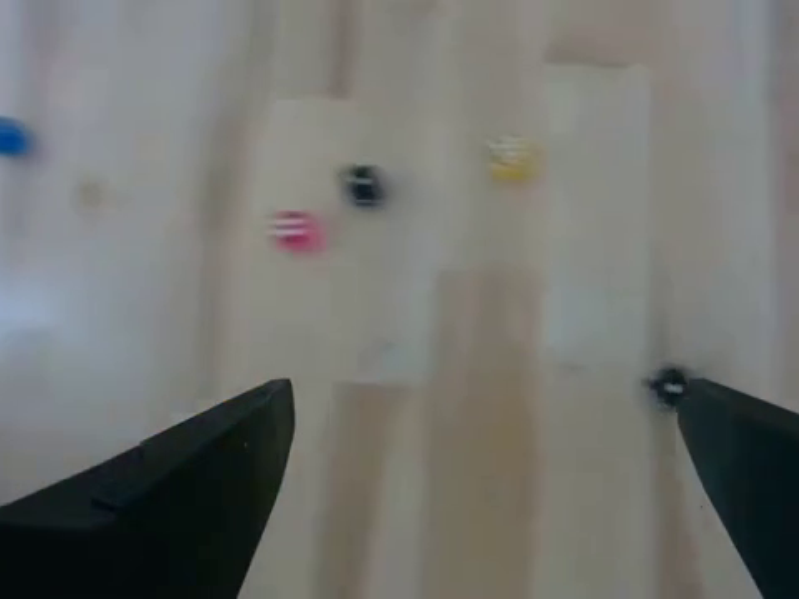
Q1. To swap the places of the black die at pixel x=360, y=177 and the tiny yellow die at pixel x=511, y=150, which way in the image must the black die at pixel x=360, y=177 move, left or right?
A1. right

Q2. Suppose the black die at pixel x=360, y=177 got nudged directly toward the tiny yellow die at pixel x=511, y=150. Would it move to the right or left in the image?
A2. right

